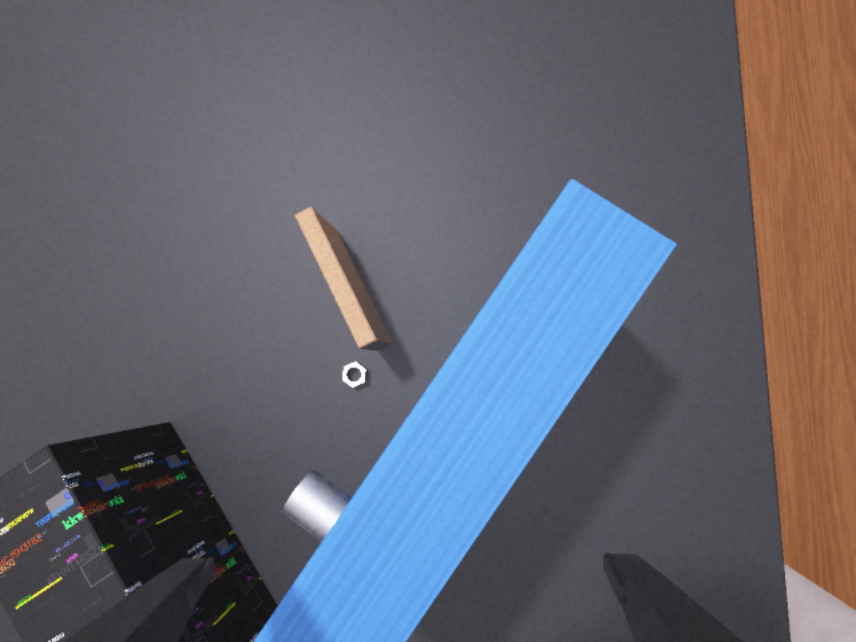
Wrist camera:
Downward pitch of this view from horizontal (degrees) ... 83
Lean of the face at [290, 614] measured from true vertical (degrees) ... 90
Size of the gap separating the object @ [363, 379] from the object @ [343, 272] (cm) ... 1.2
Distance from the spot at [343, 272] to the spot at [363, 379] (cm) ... 7.0
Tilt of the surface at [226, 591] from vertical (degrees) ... 0
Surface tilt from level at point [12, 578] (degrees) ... 0
